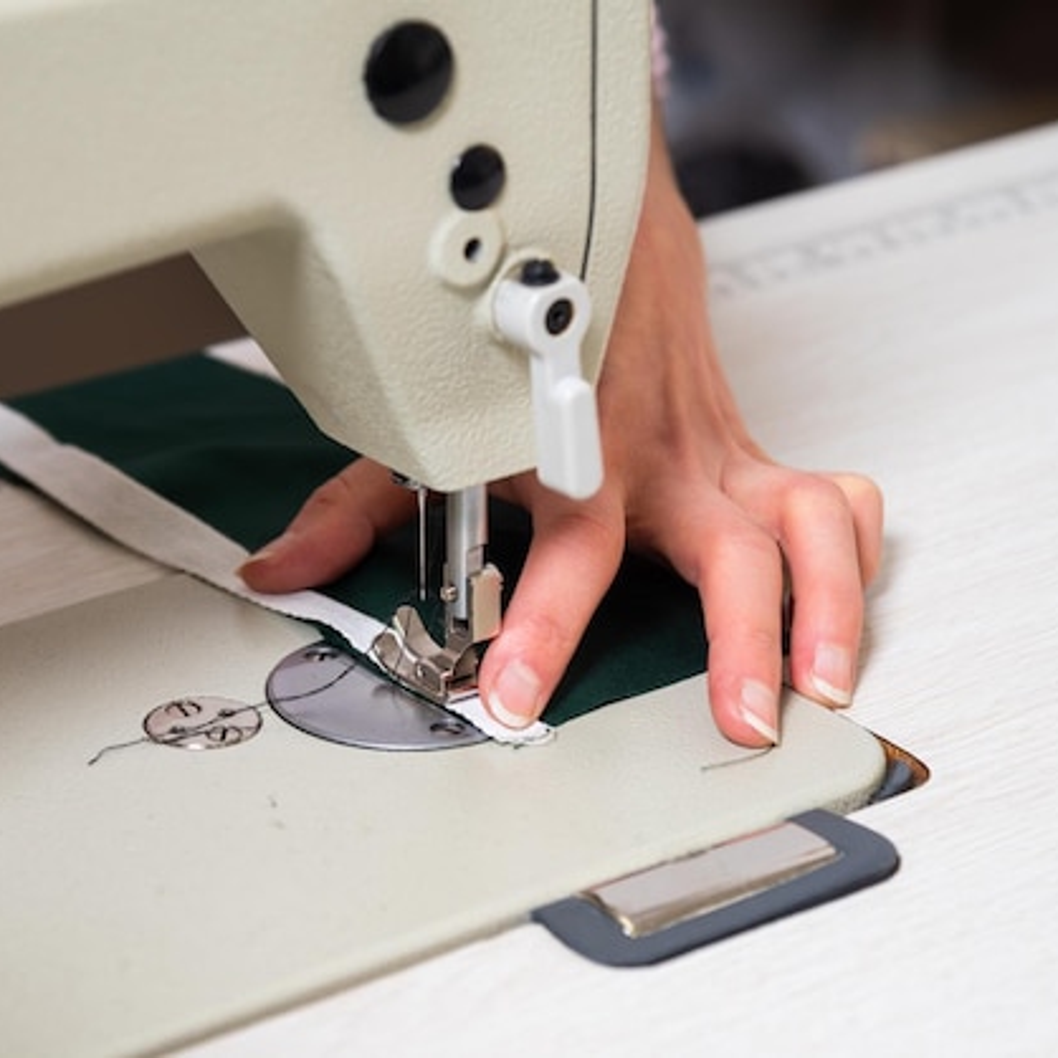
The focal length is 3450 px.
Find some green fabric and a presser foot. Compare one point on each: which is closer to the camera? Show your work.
Green fabric: at (282, 461), depth ≈ 89.1 cm
Presser foot: at (426, 656), depth ≈ 75.0 cm
Depths: 75.0 < 89.1
Closer: presser foot
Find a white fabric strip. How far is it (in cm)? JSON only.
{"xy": [163, 527], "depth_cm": 85.1}
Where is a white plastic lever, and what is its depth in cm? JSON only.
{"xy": [555, 370], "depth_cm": 70.7}
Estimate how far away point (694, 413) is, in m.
0.827
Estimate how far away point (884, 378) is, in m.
0.944
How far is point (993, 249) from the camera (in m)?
1.041
